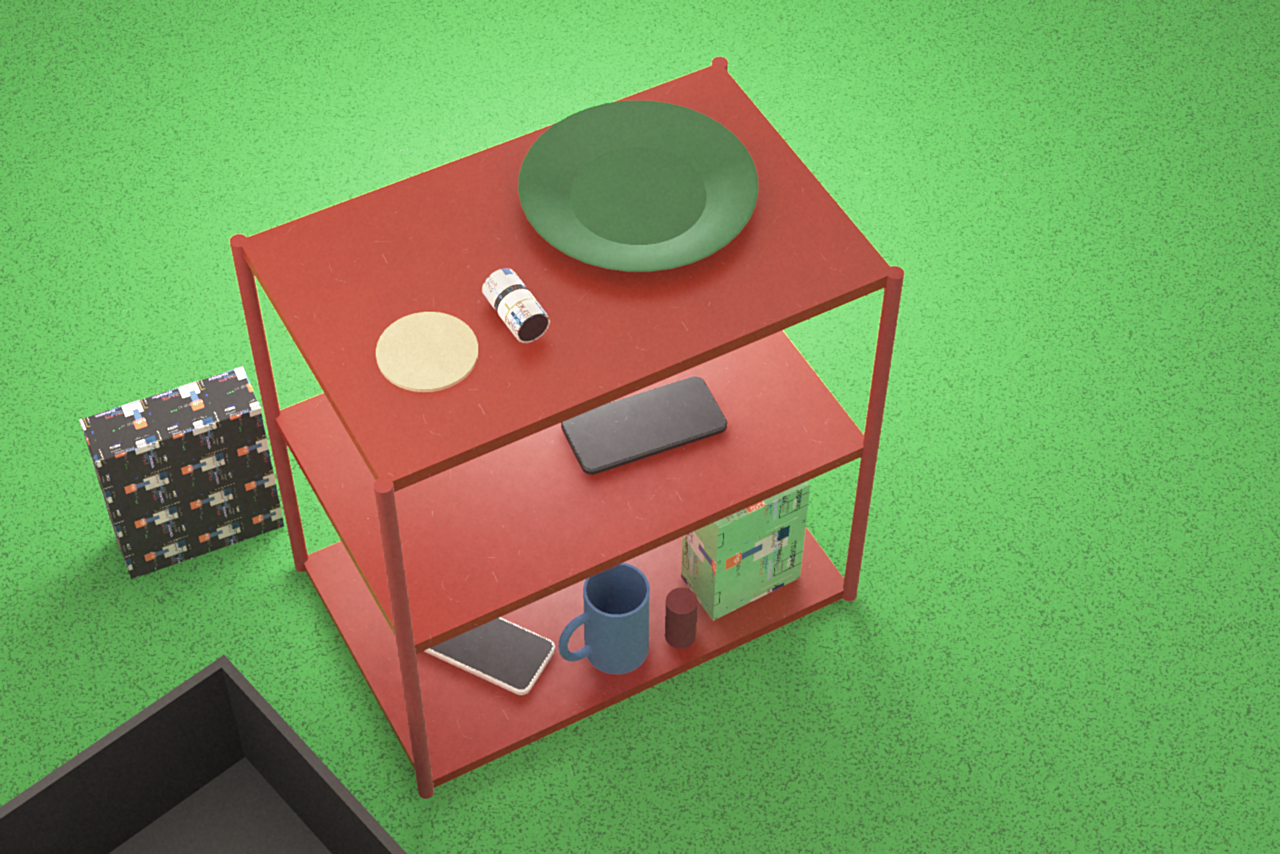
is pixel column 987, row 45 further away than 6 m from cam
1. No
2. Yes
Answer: 1
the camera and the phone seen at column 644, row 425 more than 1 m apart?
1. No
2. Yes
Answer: 2
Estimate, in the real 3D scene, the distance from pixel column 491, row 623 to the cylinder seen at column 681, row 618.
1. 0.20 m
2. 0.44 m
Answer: 1
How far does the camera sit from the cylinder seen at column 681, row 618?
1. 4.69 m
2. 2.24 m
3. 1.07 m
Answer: 2
